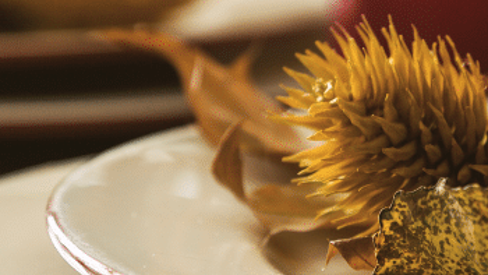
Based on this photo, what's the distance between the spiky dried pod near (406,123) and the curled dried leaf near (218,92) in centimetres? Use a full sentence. distance from the spiky dried pod near (406,123) to the curled dried leaf near (218,92) is roughly 7.3 centimetres
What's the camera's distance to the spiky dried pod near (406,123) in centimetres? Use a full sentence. The spiky dried pod near (406,123) lies at roughly 33.9 centimetres from the camera.
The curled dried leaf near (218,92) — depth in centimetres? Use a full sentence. The curled dried leaf near (218,92) has a depth from the camera of 40.1 centimetres.
